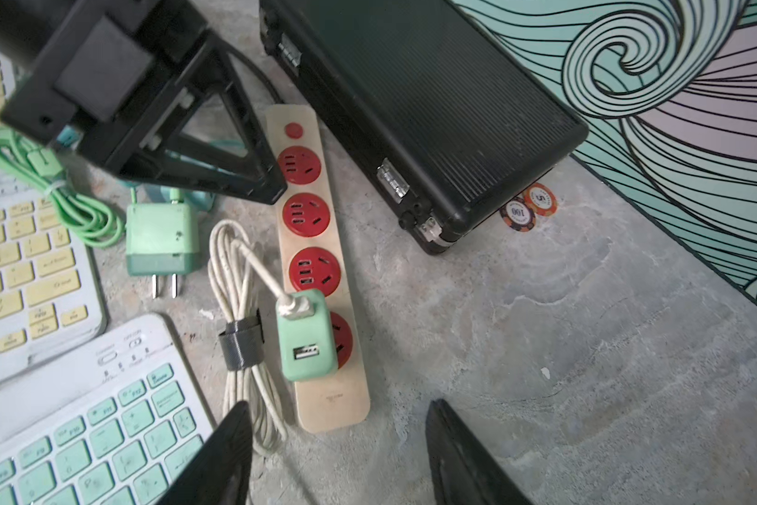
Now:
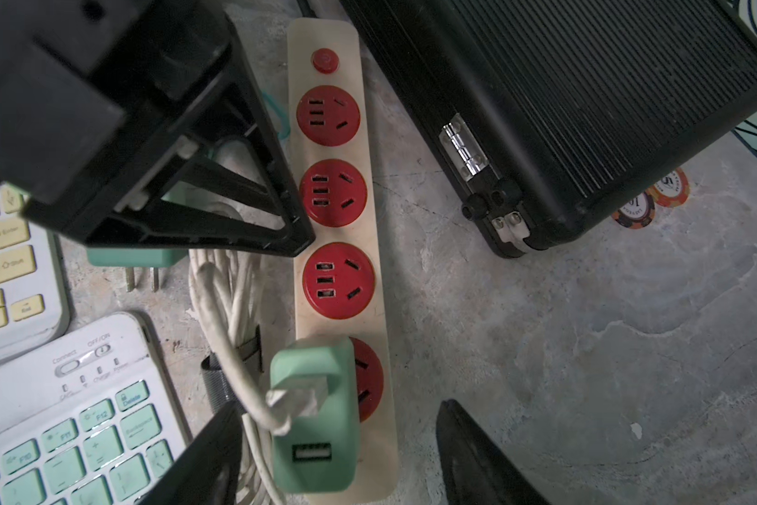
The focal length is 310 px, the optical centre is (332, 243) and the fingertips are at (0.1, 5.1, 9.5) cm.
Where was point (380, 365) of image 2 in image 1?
[349, 328]
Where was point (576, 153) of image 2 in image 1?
[459, 175]
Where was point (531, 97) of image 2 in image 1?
[428, 144]
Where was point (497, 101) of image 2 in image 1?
[407, 147]
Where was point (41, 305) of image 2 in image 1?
[86, 313]
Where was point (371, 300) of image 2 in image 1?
[339, 285]
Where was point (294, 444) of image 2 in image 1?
[294, 348]
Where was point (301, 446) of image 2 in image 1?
[299, 348]
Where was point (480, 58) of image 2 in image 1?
[394, 123]
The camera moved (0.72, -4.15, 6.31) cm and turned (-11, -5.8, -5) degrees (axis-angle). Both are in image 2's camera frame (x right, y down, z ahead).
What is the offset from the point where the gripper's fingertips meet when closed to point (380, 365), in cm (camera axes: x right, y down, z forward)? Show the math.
In image 1: (349, 328)
Lens distortion: small
With the camera's turn undone = (349, 328) rotated by (11, 5.8, 5) degrees = (375, 269)
Shift in y = 269 - 365 = -96 px
Pixels from centre = 269 - 243 = 26 px
Depth = (focal length * move down - pixels from centre * move ahead) / shift = (310 * (-4.15) - 26 * 6.31) / (-96) = (-1286.5 - 164.06) / (-96) = -1450.56 / (-96) = 15.1 cm
Right of the camera ≈ 2.3 cm
Down from the camera ≈ 5.5 cm
From the fingertips = (right, down, depth) - fingertips = (2.3, 5.5, 15.1) - (0.1, 5.1, 9.5) = (2.2, 0.4, 5.6) cm
Between the fingers? no
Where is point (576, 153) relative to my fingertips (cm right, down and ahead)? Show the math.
In image 1: (459, 175)
Lens distortion: small
With the camera's turn undone = (459, 175) rotated by (11, 5.8, 5) degrees = (516, 118)
Shift in x = 516 - 576 = -60 px
Pixels from centre = 516 - 332 = 184 px
Depth = (focal length * move right - pixels from centre * move ahead) / shift = (310 * 0.72 - 184 * 6.31) / (-60) = (223.2 - 1161.04) / (-60) = -937.84 / (-60) = 15.6 cm
Right of the camera ≈ 12.3 cm
Down from the camera ≈ -4.2 cm
From the fingertips = (right, down, depth) - fingertips = (12.3, -4.2, 15.6) - (0.1, 5.1, 9.5) = (12.2, -9.3, 6.1) cm
Between the fingers? no
